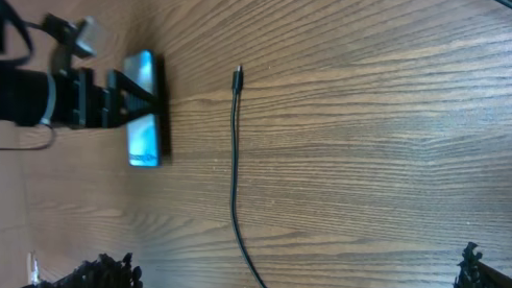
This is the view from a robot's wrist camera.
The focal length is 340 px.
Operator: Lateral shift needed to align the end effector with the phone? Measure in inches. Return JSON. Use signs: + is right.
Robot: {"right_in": -8.2}
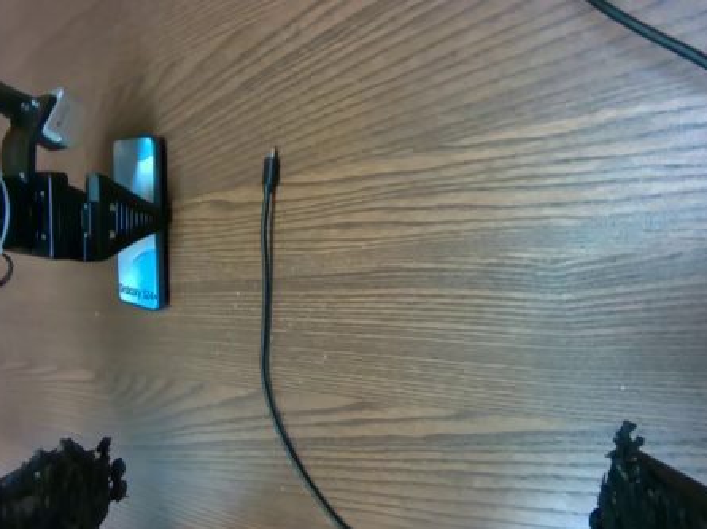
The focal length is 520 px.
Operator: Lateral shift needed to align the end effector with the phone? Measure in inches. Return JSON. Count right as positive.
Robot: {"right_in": -7.9}
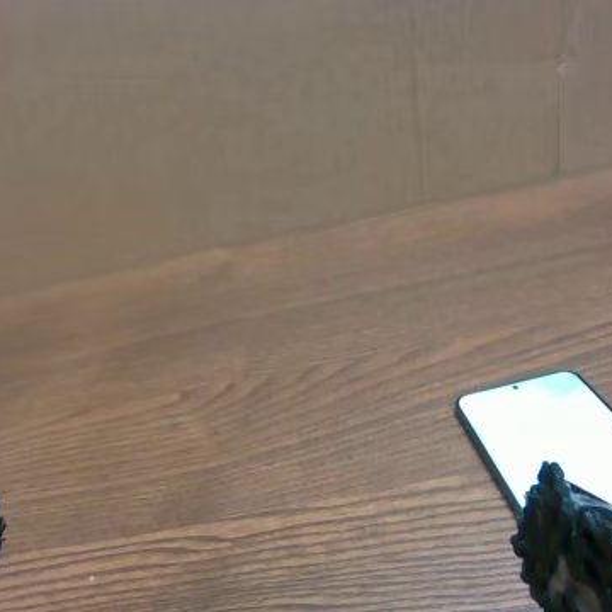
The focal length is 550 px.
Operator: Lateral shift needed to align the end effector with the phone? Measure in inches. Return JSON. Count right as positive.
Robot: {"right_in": 6.0}
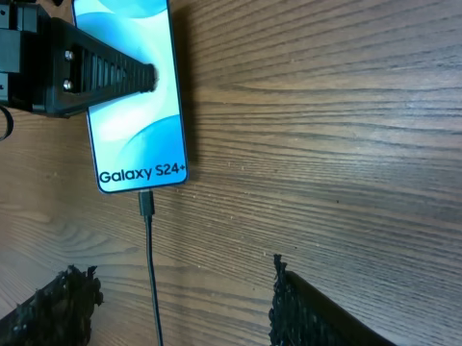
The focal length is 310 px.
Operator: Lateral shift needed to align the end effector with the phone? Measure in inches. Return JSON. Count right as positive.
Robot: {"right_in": -1.7}
